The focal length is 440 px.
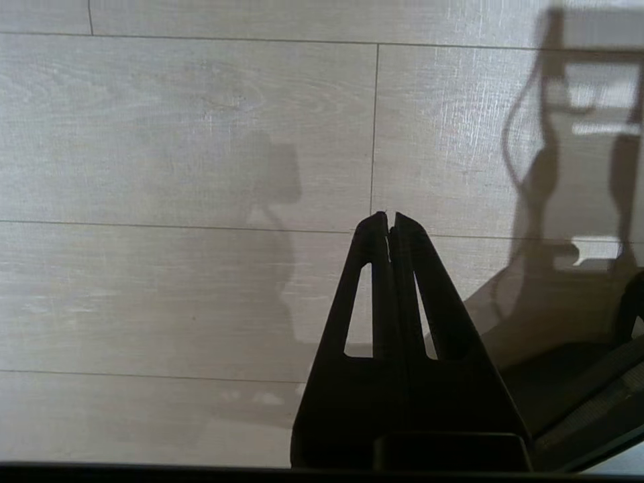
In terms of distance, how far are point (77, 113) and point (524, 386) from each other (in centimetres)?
56.9

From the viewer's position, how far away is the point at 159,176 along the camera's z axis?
49.6cm

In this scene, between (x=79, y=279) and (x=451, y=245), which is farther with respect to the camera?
(x=79, y=279)

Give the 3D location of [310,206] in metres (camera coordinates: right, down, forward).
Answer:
(-0.012, -0.039, 0.491)

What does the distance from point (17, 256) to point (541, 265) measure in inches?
24.24

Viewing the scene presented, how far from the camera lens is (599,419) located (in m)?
0.30

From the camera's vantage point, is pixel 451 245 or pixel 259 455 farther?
pixel 259 455

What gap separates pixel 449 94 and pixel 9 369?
64.1 cm

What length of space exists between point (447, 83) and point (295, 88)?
0.16 m

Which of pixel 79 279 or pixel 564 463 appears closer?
pixel 564 463

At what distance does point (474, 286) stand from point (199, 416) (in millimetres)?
393

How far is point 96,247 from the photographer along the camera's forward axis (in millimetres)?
528

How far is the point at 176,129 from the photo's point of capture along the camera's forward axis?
1.574 feet

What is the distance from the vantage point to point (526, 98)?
438 mm

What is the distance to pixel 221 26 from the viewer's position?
1.464 feet

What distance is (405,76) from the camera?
44.4cm

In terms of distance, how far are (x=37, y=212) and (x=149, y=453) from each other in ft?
1.14

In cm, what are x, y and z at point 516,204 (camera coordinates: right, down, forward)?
(21.4, -4.2, 47.0)

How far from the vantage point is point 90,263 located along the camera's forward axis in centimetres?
53.4

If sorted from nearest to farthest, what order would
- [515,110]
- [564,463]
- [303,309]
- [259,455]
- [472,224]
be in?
[564,463], [515,110], [472,224], [303,309], [259,455]

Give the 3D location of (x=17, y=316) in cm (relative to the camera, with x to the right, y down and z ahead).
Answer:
(-37.8, 9.4, 56.5)

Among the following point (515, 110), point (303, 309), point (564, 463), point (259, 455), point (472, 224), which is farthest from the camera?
point (259, 455)

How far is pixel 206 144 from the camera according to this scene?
1.581ft
